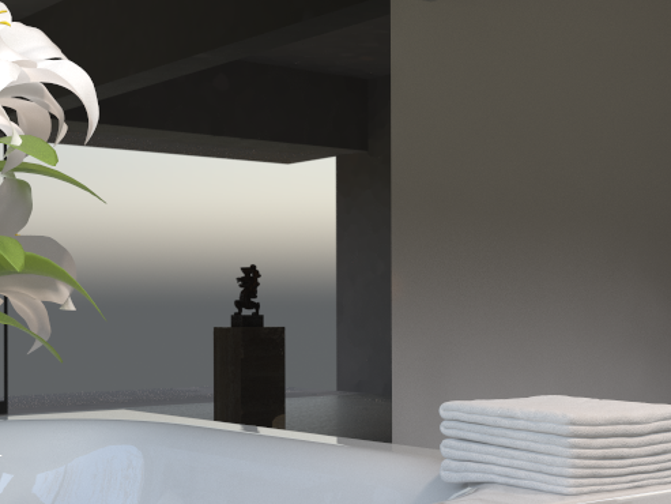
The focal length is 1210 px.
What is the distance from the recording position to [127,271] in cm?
489

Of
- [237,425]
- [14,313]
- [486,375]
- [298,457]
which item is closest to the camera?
[298,457]

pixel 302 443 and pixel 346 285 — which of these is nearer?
pixel 302 443

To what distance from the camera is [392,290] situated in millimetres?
5800

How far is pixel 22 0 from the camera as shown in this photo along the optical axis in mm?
4657

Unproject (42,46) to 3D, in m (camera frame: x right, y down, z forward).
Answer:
(-0.26, -0.18, 1.06)

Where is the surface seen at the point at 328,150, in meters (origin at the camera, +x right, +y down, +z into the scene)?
(-0.03, -0.47, 5.58)

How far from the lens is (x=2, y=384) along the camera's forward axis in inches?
178

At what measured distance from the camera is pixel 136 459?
3.04 meters

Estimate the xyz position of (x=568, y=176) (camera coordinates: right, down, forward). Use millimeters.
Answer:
(1266, -409, 6638)

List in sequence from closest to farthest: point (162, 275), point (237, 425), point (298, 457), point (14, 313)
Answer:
point (298, 457) < point (237, 425) < point (14, 313) < point (162, 275)

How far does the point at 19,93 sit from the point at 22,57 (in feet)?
0.27

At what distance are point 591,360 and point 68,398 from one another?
318cm

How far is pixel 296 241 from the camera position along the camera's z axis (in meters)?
5.44

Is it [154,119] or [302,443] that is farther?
[154,119]

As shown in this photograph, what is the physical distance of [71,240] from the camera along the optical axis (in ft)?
15.6

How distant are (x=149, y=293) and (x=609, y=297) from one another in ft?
9.73

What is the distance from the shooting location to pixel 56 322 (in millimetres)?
4683

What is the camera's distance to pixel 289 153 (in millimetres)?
5439

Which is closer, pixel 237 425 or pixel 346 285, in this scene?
pixel 237 425

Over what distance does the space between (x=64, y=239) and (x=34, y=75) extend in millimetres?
3808

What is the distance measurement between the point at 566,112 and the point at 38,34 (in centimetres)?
581

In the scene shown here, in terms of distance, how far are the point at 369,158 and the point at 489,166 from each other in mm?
811
